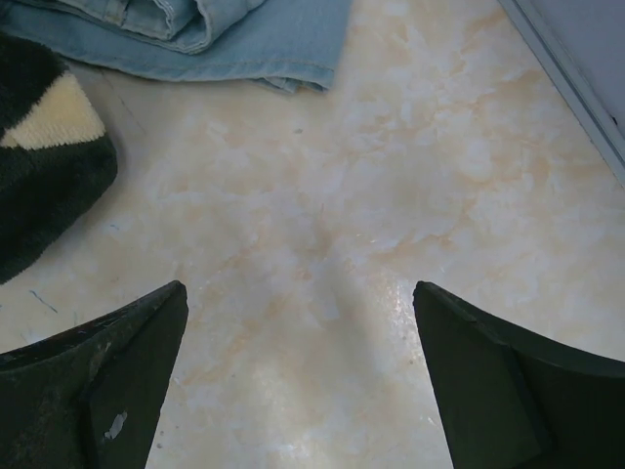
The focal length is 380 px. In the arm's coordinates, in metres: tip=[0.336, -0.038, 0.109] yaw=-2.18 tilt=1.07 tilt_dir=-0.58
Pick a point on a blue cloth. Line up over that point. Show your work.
Blue cloth: pixel (283, 44)
Spot straight below the gripper: (313, 299)
Gap right in the image ~ -0.019 m
Gap up in the image ~ 0.161 m
Image right, in the arm's axes = (cos(yaw), sin(yaw)) = (cos(-2.18), sin(-2.18)) = (-0.572, -0.820)
Image up, in the arm's axes = (-sin(yaw), cos(yaw)) = (0.820, -0.572)
Move = gap right * image right + gap up * image up = -0.019 * (-0.572, -0.820) + 0.161 * (0.820, -0.572) = (0.143, -0.077) m
New position = tip + move = (0.336, -0.038) + (0.143, -0.077) = (0.479, -0.115) m
Distance to move = sqrt(0.143**2 + (-0.077)**2) = 0.162 m
Lined up before moving (within 0.02 m)? 0.162 >= 0.02, so no
